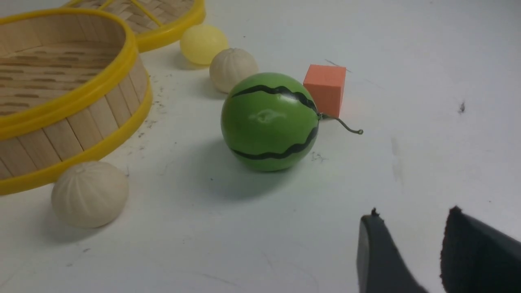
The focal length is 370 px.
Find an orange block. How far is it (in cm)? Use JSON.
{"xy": [324, 80], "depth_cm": 32.0}
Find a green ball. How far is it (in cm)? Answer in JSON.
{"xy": [270, 117], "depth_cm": 24.8}
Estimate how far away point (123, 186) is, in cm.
27.0
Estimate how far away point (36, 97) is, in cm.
35.6
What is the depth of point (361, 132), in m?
0.322
